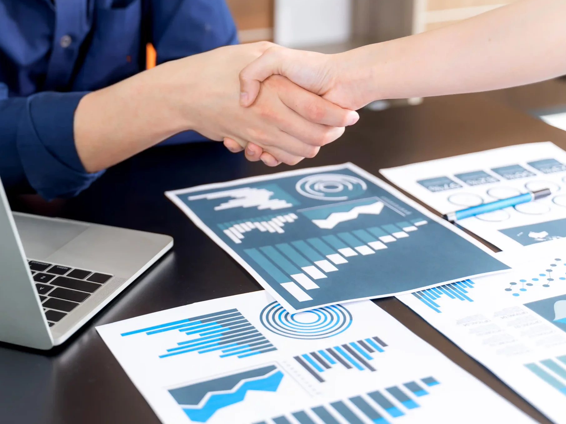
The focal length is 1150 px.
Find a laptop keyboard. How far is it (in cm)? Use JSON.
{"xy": [63, 287], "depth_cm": 109.0}
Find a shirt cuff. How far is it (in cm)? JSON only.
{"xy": [52, 146], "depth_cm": 129.9}
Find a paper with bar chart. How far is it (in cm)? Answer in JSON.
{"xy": [331, 235], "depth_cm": 116.6}
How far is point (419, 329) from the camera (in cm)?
101.0
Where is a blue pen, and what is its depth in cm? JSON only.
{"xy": [497, 205], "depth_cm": 120.9}
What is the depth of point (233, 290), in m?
1.08
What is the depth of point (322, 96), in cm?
127.8
